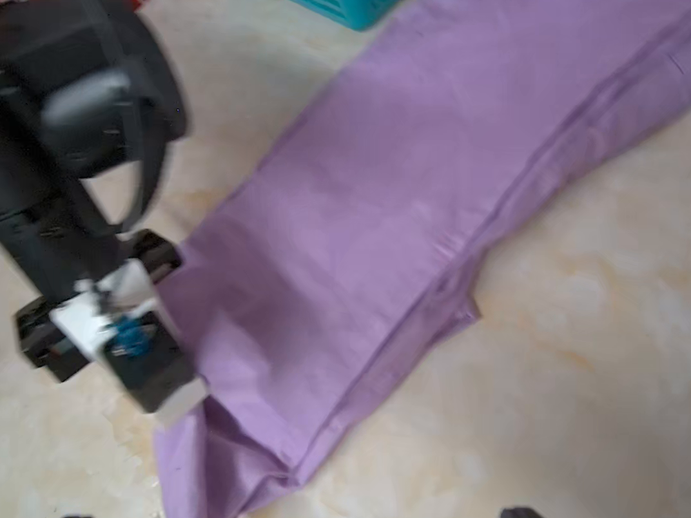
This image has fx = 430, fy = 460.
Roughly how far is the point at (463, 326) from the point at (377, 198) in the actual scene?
11.5 cm
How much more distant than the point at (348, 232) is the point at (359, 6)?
10.7 cm
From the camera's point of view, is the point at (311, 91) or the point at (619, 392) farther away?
The point at (311, 91)
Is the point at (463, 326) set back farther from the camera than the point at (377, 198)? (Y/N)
N
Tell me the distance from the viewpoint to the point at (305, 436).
28.0 cm
